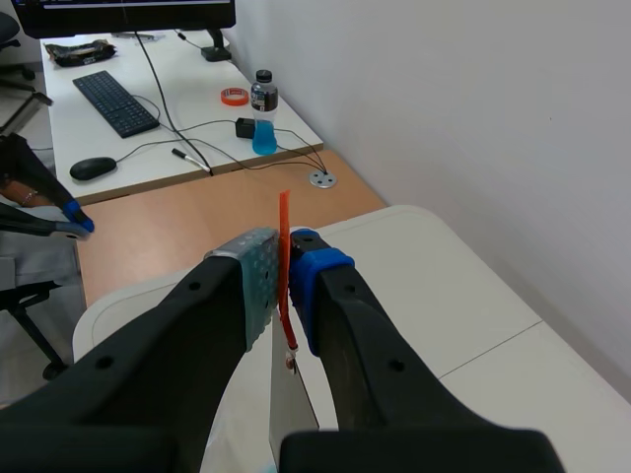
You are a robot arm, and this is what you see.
Operator: How far apart are the point at 115,133 and the point at 322,192 in real space, point to point? Give it in inches. Leave out the unit.
Robot: 24
Operator: I want to know how far the point at 322,192 is from the camera. Give it in inches. Leave out the unit.
Robot: 39
Operator: the camera and the thin orange handle seen at 284,246 less than 10 in apart?
Robot: yes
Operator: Does the tape roll seen at 236,96 lie farther from the camera than the mouse seen at 92,168?
Robot: yes
Operator: What's the depth to the keyboard seen at 117,101? Give it in inches. Leave out the unit.
Robot: 45
Operator: Are the camera and the point at 236,54 separated by more than 100 in?
Robot: no
